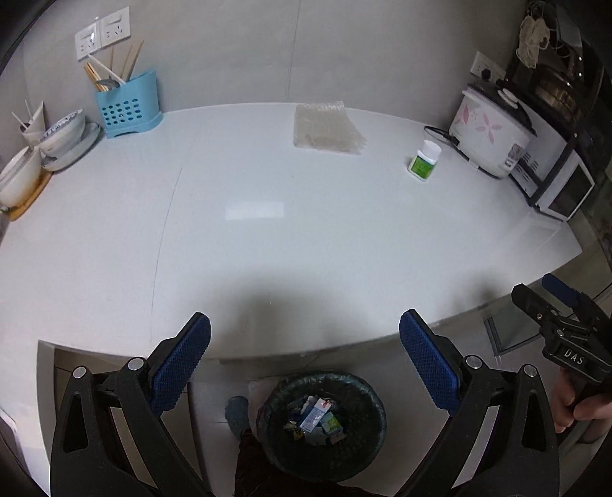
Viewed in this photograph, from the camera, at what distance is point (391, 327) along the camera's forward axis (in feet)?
0.733

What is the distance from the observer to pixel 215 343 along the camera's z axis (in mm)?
193

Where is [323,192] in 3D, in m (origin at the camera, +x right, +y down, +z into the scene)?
(0.028, -0.082, 0.322)

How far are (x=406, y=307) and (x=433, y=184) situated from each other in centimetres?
27.6

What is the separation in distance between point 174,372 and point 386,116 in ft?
2.305

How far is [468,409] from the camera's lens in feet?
0.140

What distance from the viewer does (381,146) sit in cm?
43.5

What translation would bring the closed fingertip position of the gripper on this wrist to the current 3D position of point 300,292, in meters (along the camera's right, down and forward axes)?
(-0.003, 0.006, 0.104)

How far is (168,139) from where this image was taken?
1.217ft

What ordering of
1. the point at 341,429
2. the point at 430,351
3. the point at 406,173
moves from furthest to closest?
1. the point at 341,429
2. the point at 406,173
3. the point at 430,351

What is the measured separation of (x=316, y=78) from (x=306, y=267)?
48.1 centimetres

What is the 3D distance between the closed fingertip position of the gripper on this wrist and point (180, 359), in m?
0.073

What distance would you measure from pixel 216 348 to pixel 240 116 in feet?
1.515

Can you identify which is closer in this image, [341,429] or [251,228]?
[251,228]

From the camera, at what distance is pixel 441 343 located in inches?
3.02

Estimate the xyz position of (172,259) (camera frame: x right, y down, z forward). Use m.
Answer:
(-0.146, 0.009, 0.234)

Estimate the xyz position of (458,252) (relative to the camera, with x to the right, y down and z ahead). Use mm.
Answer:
(229, 2, 296)

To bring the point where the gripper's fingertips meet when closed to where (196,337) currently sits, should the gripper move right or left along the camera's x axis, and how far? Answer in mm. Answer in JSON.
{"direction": "left", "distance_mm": 48}

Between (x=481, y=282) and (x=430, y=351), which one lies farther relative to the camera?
(x=481, y=282)

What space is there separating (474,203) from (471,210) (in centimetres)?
3.7

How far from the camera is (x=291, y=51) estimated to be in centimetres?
38.9

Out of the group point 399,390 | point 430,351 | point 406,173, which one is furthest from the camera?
point 399,390

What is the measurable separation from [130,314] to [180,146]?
312 mm

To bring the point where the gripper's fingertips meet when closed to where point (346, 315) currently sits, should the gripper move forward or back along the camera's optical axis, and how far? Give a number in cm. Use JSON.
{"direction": "forward", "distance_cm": 9.5}

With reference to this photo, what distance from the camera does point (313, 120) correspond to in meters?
0.436

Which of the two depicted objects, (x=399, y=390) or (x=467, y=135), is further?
(x=399, y=390)

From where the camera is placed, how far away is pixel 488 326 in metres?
1.136
